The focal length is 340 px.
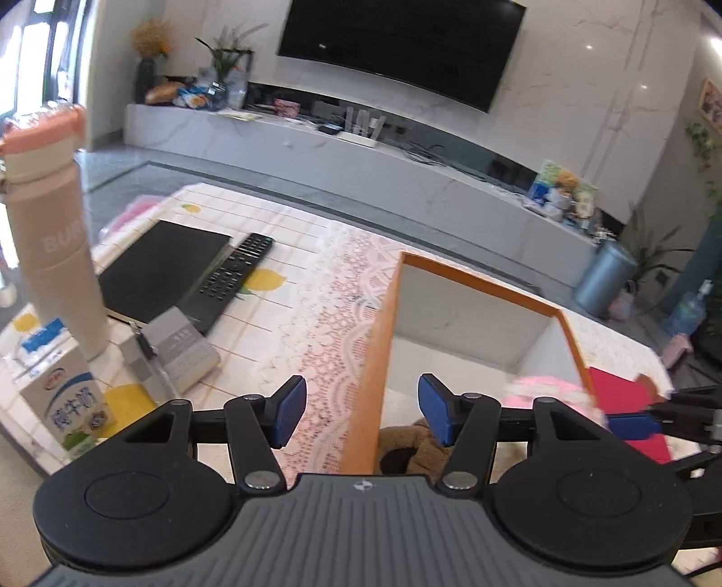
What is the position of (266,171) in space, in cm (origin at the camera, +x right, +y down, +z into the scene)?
(-52.9, -73.5, 174.0)

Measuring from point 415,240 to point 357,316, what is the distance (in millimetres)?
1222

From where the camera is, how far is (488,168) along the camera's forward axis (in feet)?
5.658

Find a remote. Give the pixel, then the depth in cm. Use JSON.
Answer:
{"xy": [235, 271], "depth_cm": 41.6}

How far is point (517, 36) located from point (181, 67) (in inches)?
79.84

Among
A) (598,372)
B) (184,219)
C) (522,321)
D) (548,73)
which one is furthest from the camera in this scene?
(548,73)

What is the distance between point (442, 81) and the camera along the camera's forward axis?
55.37 inches

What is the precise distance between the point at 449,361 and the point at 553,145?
1777 millimetres

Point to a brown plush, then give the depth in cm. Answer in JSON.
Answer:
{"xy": [406, 445], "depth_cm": 23.2}

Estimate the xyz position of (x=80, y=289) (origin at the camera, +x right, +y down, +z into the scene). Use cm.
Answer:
(-26.3, -1.2, 23.6)

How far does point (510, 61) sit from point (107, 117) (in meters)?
2.515

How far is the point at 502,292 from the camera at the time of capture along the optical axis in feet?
1.178

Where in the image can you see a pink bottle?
[50,226]

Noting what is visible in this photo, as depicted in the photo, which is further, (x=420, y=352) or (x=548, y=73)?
(x=548, y=73)

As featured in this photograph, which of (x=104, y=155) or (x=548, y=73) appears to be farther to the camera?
(x=104, y=155)

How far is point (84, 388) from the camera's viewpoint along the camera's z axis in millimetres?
186

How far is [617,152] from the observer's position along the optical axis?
1421 millimetres

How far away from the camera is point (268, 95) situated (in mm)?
1688

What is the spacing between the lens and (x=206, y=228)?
49.0 cm

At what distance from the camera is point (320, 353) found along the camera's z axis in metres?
0.367
